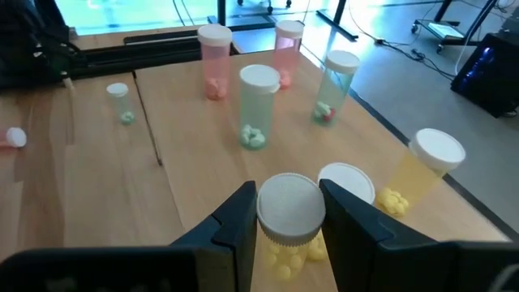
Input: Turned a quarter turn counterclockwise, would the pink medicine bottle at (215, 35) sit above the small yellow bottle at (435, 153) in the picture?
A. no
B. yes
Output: A
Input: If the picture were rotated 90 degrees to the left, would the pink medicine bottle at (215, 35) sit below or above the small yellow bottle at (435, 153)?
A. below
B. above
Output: A
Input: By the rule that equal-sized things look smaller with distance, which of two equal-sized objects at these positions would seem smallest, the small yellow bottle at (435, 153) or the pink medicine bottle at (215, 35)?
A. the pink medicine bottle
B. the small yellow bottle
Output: A
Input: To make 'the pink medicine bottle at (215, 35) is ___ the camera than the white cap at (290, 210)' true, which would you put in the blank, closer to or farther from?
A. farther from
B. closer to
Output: A
